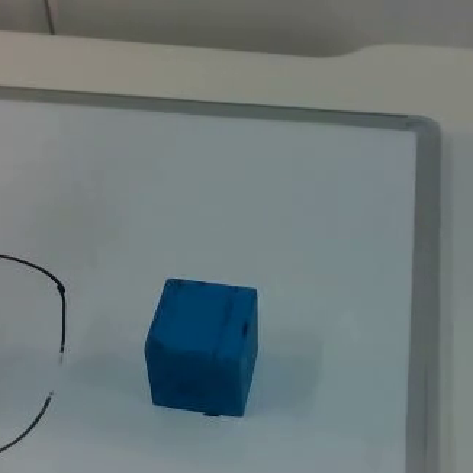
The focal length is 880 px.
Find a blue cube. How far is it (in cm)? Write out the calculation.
Pixel: (202, 343)
Edge pixels: (193, 410), (209, 283)
Size in pixels = √((209 - 193)² + (410 - 283)²) = 128 px
Real size ≈ 6.7 cm
Depth = focal length · real size / size in pixels = 880 · 6.7 / 128 = 46.1 cm
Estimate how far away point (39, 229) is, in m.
0.56
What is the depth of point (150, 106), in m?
0.65
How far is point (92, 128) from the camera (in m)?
0.63
